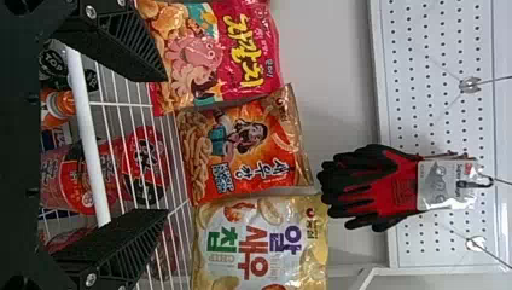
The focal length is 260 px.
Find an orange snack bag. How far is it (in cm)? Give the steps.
Location: (244, 156)
Edge pixels: (184, 160), (300, 135)
Apparent size = √((300 − 184)² + (160 − 135)²) = 119 px
Physical size ≈ 20.2 cm
Depth = focal length × physical size ÷ apparent size = 260 × 20.2 ÷ 119 = 44.1 cm
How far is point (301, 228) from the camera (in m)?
0.443
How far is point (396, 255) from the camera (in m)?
0.478
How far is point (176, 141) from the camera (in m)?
0.524
